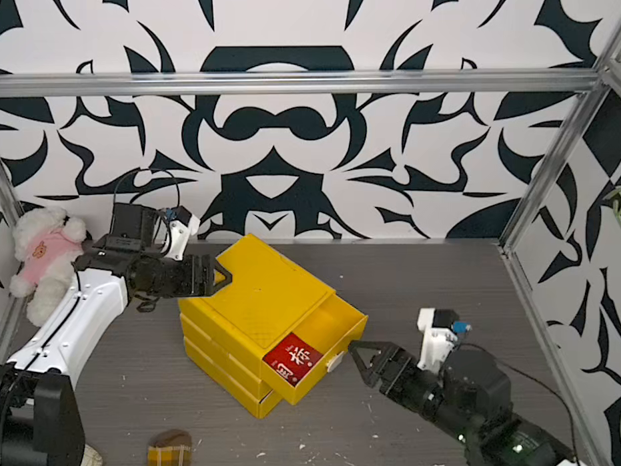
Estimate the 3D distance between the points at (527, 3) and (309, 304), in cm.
62.9
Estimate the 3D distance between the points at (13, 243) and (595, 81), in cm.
121.4
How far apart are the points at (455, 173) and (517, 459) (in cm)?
75.3
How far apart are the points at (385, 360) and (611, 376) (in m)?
0.566
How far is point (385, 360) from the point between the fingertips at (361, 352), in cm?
9.6
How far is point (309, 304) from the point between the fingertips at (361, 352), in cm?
12.2
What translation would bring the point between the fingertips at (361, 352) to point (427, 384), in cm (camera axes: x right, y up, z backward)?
6.1, -2.8, 11.2
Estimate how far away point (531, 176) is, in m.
1.136
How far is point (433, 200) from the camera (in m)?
1.187
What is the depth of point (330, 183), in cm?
115.2
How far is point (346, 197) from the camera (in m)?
1.174
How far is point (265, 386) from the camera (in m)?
0.816
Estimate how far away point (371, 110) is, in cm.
101.3
